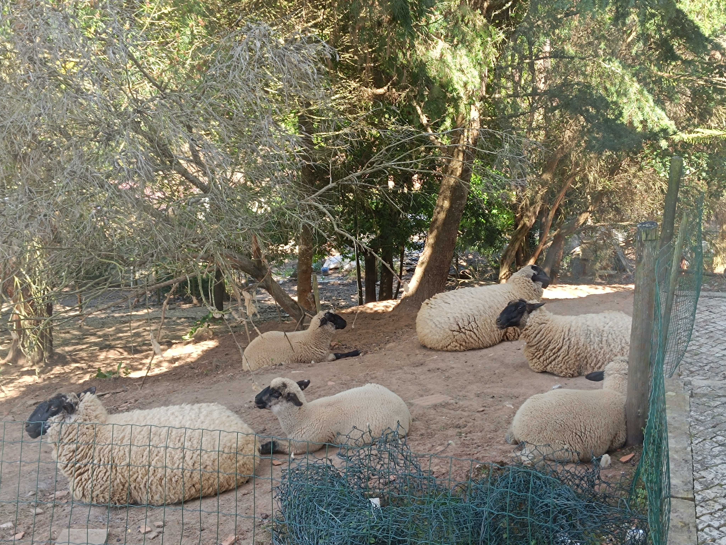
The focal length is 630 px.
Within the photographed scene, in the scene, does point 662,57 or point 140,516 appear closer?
point 140,516

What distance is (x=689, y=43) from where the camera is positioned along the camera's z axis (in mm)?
10125

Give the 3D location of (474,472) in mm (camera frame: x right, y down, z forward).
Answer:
(857, 1537, 4820)

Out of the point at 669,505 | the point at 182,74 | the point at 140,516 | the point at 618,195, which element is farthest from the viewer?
the point at 618,195

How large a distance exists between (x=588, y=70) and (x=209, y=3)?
21.1ft

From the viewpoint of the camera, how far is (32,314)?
10305 mm

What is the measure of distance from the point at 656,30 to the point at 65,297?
9933 mm

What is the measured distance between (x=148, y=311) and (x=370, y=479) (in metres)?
4.18

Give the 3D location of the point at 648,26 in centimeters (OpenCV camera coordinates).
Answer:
(482, -415, 1059)

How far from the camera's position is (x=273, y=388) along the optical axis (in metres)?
6.12

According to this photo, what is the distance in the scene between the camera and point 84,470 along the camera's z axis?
5.63 metres

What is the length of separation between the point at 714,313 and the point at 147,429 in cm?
731

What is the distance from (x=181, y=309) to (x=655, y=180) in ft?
39.8

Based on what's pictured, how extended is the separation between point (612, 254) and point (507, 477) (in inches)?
515

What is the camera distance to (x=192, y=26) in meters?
8.71

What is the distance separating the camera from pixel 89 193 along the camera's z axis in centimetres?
657

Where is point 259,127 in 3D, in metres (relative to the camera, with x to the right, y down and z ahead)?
(-1.27, -1.78, 7.72)

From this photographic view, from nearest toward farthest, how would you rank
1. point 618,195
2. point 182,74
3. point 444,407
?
point 444,407
point 182,74
point 618,195

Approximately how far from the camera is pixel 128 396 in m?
9.07

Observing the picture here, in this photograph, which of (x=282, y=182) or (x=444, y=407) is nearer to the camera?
(x=444, y=407)

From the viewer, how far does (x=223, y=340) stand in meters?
12.8

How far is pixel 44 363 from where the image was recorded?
36.8ft

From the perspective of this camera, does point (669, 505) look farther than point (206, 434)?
No
